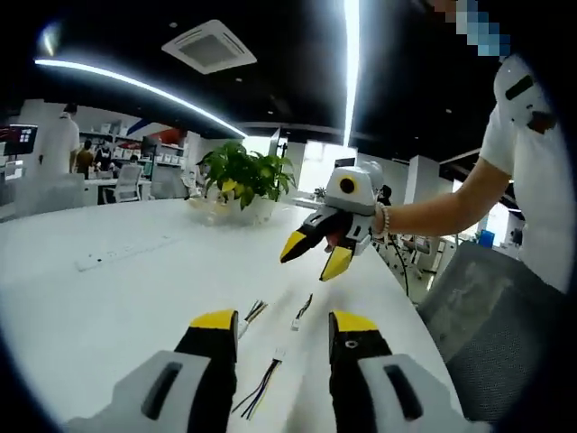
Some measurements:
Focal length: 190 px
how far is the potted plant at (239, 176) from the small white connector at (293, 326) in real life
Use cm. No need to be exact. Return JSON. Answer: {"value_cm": 56}
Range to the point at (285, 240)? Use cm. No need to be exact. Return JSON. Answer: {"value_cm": 63}
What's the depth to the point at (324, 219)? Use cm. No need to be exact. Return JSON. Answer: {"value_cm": 27}
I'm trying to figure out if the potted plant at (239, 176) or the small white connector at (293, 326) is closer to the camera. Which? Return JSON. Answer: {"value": "small white connector"}
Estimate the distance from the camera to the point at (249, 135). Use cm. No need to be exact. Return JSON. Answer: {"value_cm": 592}
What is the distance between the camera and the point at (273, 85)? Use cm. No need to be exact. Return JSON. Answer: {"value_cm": 291}
